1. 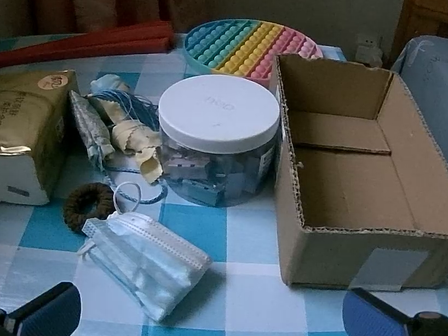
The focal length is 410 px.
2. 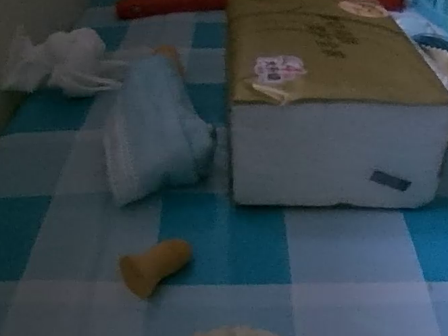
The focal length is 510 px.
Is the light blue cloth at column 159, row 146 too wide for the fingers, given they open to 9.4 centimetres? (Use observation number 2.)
No.
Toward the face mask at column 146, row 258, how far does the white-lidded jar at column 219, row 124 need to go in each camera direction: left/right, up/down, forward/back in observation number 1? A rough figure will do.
5 centimetres left, 9 centimetres down, 4 centimetres back.
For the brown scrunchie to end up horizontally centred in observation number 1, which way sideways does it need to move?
Right.
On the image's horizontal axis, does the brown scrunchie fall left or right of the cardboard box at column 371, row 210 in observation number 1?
Left.
